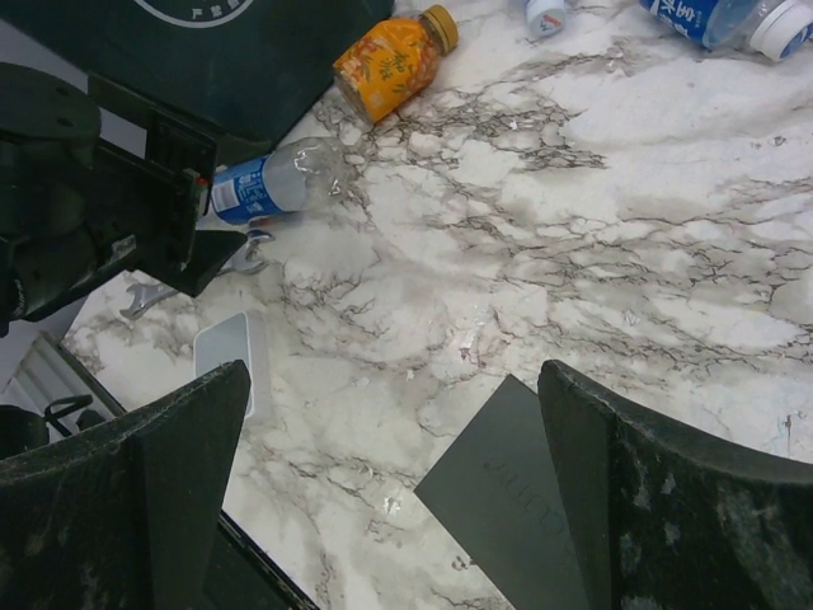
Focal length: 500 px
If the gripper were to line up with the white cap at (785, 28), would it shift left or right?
right

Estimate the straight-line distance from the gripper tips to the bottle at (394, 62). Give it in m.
0.377 m

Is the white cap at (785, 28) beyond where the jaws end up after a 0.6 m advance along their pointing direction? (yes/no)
no

